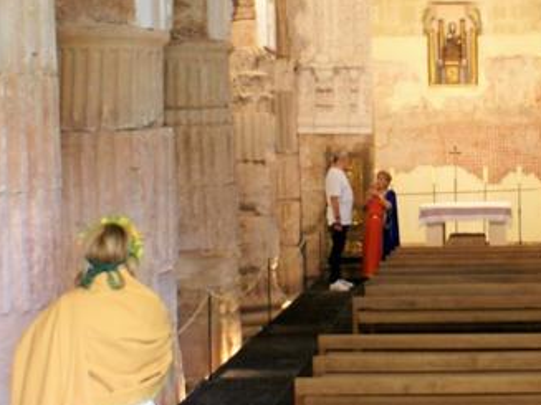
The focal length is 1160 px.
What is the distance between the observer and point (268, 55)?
588 inches

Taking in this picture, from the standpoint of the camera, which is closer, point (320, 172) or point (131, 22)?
point (131, 22)

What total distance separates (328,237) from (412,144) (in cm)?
484

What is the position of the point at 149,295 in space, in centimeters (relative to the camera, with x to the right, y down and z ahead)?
(-41, 32, 422)

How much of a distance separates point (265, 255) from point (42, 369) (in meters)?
10.6

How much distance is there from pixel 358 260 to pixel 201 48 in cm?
704

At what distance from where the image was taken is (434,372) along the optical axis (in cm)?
634

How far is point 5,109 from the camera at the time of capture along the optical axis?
19.3 feet

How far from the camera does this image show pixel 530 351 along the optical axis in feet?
22.1

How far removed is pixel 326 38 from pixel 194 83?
679cm

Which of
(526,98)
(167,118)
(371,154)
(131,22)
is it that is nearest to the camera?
(131,22)

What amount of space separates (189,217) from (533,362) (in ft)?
17.4

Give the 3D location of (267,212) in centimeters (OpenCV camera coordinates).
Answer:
(-2, 12, 1461)

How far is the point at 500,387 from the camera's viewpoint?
5810 mm

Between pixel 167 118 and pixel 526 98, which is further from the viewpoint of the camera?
pixel 526 98

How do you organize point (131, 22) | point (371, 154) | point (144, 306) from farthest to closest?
point (371, 154) → point (131, 22) → point (144, 306)

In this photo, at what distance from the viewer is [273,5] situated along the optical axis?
15344mm

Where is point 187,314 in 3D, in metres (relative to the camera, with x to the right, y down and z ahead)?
(-0.76, 1.06, 11.47)

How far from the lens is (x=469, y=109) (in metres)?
21.4

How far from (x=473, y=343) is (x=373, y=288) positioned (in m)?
2.47

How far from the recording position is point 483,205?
62.0 ft

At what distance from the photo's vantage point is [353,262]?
1711cm
